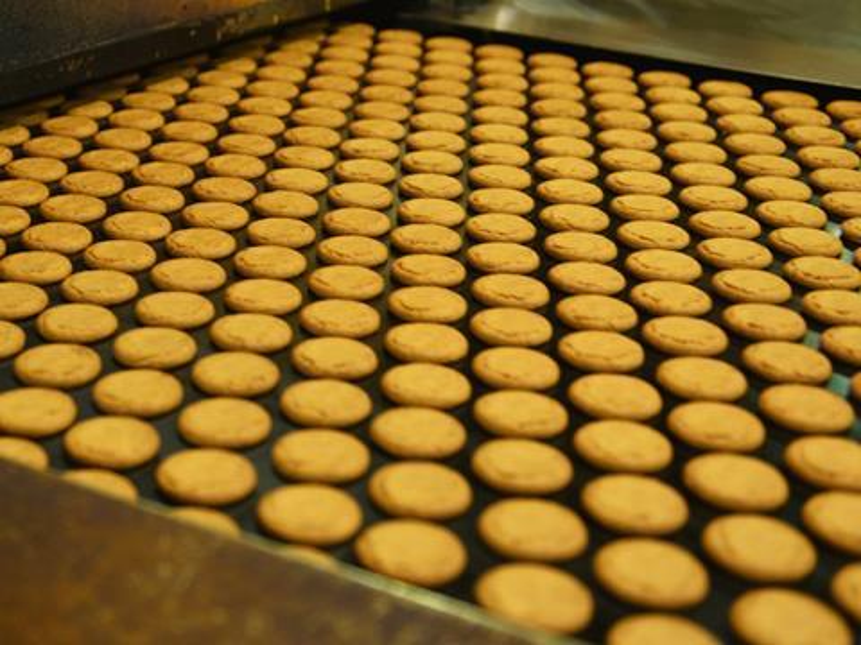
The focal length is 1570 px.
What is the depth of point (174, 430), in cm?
86.6
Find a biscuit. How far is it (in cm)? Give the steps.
Location: (535, 597)
Endpoints: (476, 583), (592, 610)
Size in the image = √((592 − 476)² + (610 − 583)²) = 119 px
Physical size ≈ 5.7 cm
Distance from the camera = focal length × physical size / size in the image = 1570 × 5.7 / 119 = 75.2 cm
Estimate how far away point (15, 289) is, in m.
0.972
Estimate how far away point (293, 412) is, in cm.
86.8
